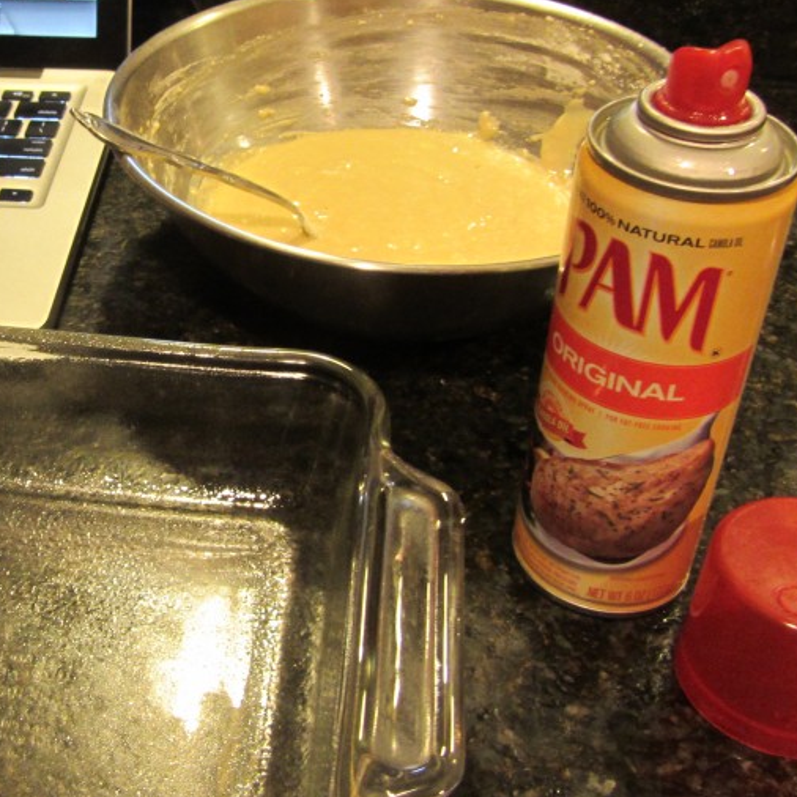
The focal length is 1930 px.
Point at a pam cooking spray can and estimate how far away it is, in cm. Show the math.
Pixel: (656, 331)
Edges: (588, 607), (723, 46)
Span in pixels = sqrt((723 - 588)^2 + (607 - 46)^2) = 577 px
True span: about 17.5 cm
Distance = focal length * true span / span in pixels = 1930 * 17.5 / 577 = 58.5 cm
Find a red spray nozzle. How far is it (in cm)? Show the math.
Pixel: (706, 85)
Edges: (656, 106), (750, 65)
Span in pixels = sqrt((750 - 656)^2 + (106 - 65)^2) = 103 px
True span: about 3.0 cm
Distance = focal length * true span / span in pixels = 1930 * 3.0 / 103 = 56.2 cm
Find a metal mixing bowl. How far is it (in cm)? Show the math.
Pixel: (367, 88)
Edges: (126, 161), (663, 68)
Span in pixels = sqrt((663 - 126)^2 + (161 - 68)^2) = 545 px
True span: about 23.9 cm
Distance = focal length * true span / span in pixels = 1930 * 23.9 / 545 = 84.6 cm
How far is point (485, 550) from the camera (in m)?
0.670
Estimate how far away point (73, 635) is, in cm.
65.9
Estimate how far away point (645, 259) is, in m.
0.570
